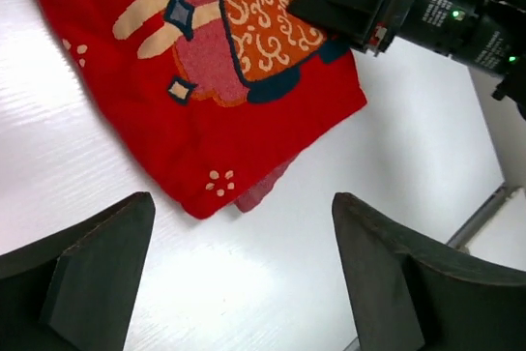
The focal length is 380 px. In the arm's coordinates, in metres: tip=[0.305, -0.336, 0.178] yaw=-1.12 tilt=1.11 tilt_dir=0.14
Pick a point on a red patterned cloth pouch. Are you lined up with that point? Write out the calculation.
Red patterned cloth pouch: pixel (213, 84)
Spot straight below the gripper: (134, 205)
Gap right in the picture ≈ 0.049 m
Gap up in the picture ≈ 0.094 m
Picture right, in the arm's axes = (cos(yaw), sin(yaw)) = (cos(-1.12), sin(-1.12)) = (0.436, -0.900)
Picture up, in the arm's axes = (-sin(yaw), cos(yaw)) = (0.900, 0.436)
Move = gap right × picture right + gap up × picture up = 0.049 × (0.436, -0.900) + 0.094 × (0.900, 0.436) = (0.106, -0.003) m
New position = tip + move = (0.305, -0.336) + (0.106, -0.003) = (0.411, -0.339) m
Length of the move = √(0.106² + (-0.003)²) = 0.106 m
Lined up (within 0.02 m)? 0.106 ≥ 0.02, so no
